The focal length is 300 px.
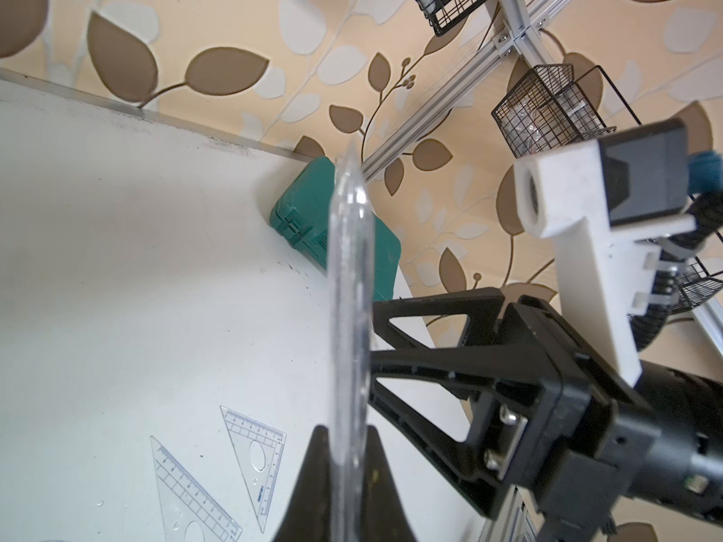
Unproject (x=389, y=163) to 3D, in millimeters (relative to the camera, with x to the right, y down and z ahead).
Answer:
(71, -261, 791)

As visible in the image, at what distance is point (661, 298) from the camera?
0.490 feet

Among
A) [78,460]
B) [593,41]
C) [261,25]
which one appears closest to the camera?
[78,460]

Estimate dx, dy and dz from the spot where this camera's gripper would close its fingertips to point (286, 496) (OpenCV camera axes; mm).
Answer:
(-75, 172, 219)

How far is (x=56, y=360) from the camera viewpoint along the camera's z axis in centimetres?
22.7

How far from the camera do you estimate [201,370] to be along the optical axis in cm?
30.4

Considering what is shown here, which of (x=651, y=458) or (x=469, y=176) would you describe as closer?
(x=651, y=458)

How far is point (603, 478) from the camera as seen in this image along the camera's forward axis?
0.127 m

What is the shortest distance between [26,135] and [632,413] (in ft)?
1.602

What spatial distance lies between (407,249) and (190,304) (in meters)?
0.557

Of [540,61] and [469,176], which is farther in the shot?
[469,176]

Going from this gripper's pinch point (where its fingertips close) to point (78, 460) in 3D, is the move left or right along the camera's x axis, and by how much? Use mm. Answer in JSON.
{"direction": "left", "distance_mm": 208}

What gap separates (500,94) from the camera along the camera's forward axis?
635 mm

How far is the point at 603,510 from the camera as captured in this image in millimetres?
130

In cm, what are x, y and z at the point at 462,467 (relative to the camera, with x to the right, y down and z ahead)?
(4.7, 8.8, 14.7)

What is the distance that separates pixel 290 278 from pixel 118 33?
1.092 ft

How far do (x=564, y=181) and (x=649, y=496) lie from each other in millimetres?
140

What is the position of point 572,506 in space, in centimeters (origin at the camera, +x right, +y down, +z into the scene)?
(8.8, 9.2, 13.1)

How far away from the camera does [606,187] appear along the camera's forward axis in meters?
0.139

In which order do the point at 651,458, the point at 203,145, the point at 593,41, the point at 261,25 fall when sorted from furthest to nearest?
the point at 593,41
the point at 203,145
the point at 261,25
the point at 651,458

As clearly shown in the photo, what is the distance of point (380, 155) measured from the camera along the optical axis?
0.771m

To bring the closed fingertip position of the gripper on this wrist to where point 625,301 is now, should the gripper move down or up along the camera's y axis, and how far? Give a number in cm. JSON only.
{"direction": "up", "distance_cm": 3.7}

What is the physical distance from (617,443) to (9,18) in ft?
1.794

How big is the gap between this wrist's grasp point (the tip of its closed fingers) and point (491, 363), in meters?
0.077

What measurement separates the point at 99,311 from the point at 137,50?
0.295m

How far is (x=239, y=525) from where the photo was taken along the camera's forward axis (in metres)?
0.273
